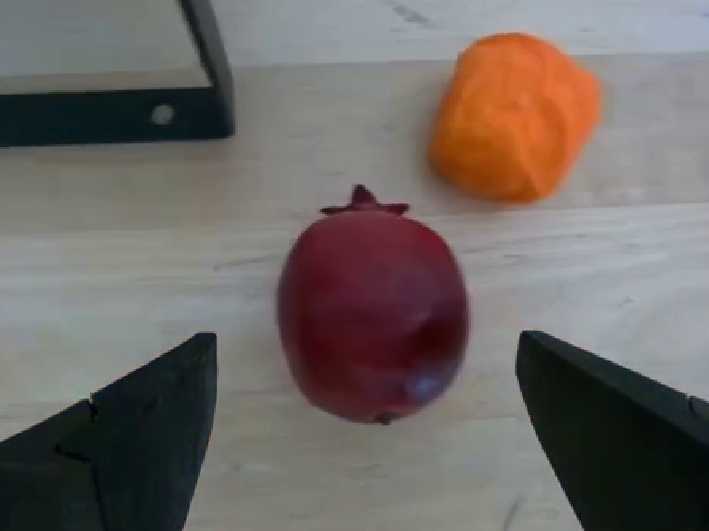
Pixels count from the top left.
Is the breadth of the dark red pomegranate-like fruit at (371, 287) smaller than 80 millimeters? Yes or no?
Yes
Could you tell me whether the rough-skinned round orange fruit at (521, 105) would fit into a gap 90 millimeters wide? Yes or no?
Yes
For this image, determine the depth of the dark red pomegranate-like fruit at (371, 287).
Approximately 104 millimeters
